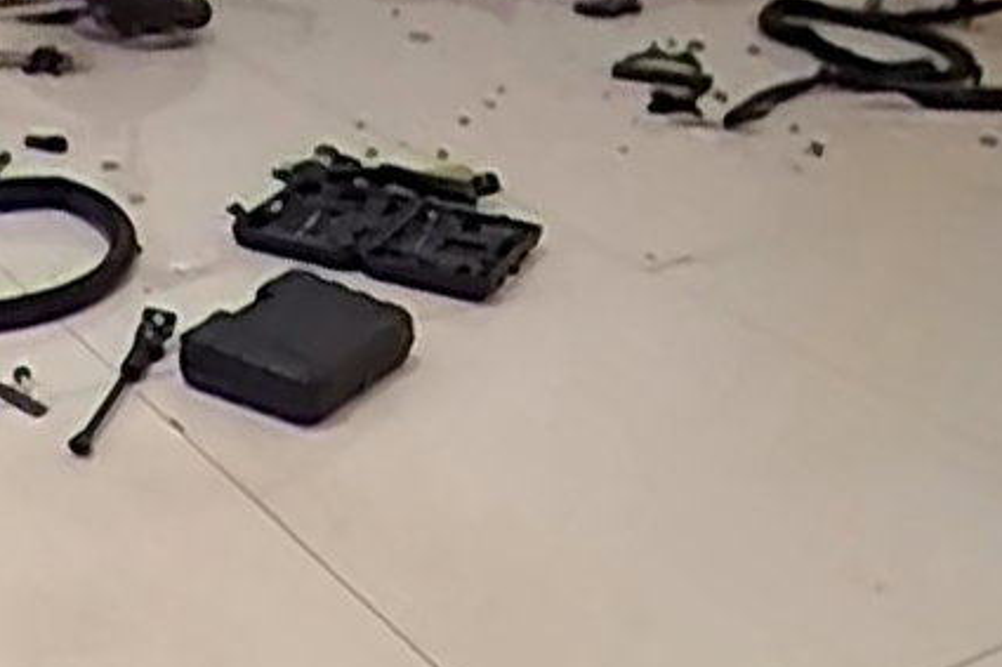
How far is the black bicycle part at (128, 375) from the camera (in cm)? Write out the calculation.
Endpoints: (166, 309), (82, 458)
Actual size ≈ 18.3 cm
Size in pixels = √((166 − 82)² + (458 − 309)²) = 171 px
Focal length ≈ 1510 px
Depth = focal length × actual size ÷ size in pixels = 1510 × 18.3 ÷ 171 = 161.6 cm
